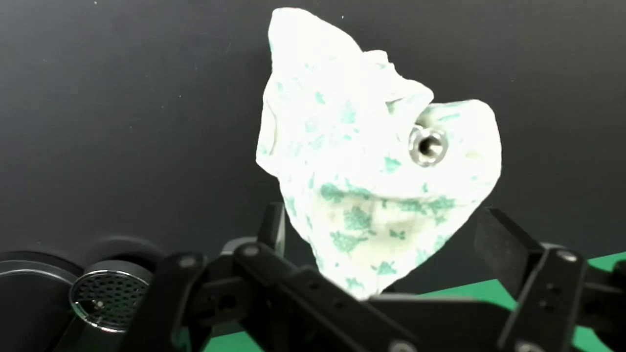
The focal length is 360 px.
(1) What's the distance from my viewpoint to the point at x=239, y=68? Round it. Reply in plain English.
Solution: Estimated at 31 centimeters.
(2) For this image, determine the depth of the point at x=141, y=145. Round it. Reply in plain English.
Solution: Maybe 33 centimeters.
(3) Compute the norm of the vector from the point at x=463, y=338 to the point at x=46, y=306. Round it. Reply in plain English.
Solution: It's about 44 centimeters.
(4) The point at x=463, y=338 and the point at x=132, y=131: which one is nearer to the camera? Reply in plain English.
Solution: It's the point at x=463, y=338.
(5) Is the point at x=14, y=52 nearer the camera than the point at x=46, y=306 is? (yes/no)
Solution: yes
